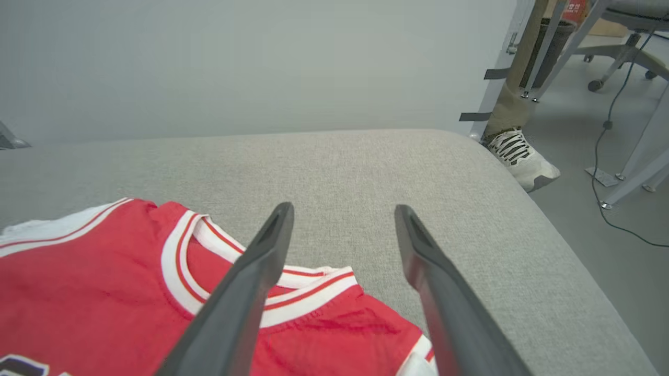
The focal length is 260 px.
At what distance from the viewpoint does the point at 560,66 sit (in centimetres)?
120.2

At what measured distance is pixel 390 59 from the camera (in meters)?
0.484

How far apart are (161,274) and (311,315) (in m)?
0.120

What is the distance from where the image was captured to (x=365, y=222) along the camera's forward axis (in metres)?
0.249

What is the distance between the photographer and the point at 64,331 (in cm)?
17.3

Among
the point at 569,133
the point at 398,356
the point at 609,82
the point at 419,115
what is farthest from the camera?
the point at 609,82

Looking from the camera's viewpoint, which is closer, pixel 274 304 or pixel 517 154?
pixel 274 304

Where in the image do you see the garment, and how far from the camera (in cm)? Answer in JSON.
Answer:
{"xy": [105, 292], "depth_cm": 19.2}

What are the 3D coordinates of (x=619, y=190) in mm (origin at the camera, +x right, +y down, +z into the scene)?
(888, 13, 751)

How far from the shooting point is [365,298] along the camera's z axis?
186 millimetres

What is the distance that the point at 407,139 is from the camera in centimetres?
37.8

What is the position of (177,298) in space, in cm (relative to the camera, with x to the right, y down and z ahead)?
(-11.3, 8.2, 18.3)

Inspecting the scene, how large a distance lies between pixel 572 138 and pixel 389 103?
1038mm

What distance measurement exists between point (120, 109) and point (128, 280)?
0.557 meters

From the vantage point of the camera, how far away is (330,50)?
47.5cm

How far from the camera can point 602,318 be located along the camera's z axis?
0.604 feet

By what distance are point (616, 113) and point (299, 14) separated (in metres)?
1.640

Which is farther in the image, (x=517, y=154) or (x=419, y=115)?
(x=517, y=154)
